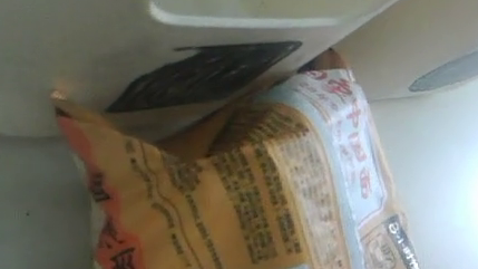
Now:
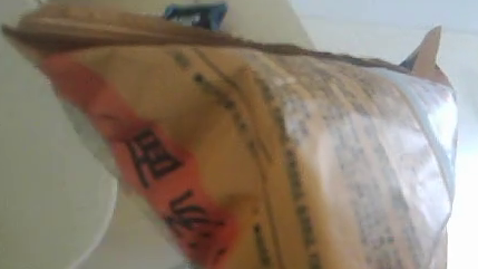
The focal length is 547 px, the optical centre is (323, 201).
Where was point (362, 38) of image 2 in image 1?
out of view
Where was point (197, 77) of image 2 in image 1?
moved
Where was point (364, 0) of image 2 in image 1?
out of view
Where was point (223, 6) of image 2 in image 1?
out of view
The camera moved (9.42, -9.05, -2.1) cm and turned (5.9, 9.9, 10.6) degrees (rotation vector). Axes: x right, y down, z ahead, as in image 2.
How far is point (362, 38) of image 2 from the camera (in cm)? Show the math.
Match in image 1: out of view, so can't triangulate
Estimated depth ≈ 78.5 cm
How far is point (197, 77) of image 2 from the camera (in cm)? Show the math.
Match in image 1: it moved, so can't triangulate
Estimated depth ≈ 8.5 cm
